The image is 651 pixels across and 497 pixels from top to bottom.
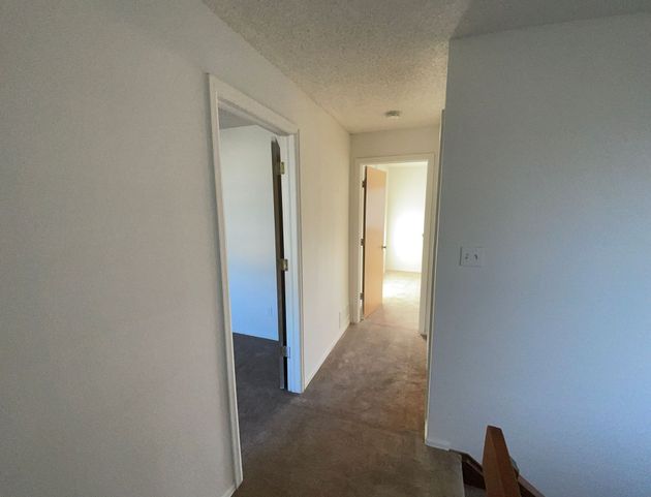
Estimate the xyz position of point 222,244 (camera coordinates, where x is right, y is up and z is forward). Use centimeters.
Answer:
(-49, 2, 132)

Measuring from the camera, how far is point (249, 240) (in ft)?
10.3

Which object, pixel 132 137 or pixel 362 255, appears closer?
pixel 132 137

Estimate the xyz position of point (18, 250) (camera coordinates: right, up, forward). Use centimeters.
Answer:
(-75, -1, 67)

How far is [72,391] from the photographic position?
78 cm

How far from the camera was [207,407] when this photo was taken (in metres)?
1.28

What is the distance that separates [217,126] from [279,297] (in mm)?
1334

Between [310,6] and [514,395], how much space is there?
224 centimetres

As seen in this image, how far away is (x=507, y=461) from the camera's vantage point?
639 millimetres

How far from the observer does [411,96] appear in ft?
7.18

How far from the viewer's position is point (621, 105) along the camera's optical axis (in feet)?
4.22

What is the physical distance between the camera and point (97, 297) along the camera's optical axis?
834 millimetres

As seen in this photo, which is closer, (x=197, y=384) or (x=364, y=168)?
(x=197, y=384)

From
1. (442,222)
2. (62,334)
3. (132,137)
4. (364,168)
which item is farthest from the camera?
(364,168)

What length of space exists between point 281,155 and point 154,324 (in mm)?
1397

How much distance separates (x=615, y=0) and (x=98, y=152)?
2.04m

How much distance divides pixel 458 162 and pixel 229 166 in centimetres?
239

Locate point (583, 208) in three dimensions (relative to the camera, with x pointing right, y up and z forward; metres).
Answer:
(1.28, 0.20, 1.37)

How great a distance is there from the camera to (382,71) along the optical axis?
177cm

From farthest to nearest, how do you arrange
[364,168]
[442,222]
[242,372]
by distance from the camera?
[364,168], [242,372], [442,222]

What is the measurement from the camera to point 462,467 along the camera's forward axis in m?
1.65

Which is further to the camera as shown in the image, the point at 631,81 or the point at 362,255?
the point at 362,255

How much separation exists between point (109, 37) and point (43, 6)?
0.50 feet
